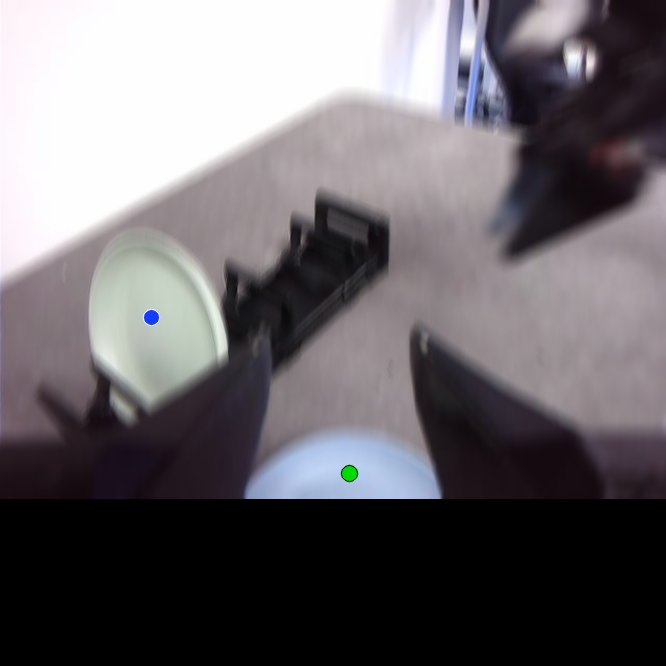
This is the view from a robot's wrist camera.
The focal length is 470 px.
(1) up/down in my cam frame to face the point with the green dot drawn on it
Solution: down
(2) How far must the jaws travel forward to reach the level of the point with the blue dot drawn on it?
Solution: about 11.9 inches
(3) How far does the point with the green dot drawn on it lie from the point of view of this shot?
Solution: about 16.9 inches
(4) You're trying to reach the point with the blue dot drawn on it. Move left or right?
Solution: left
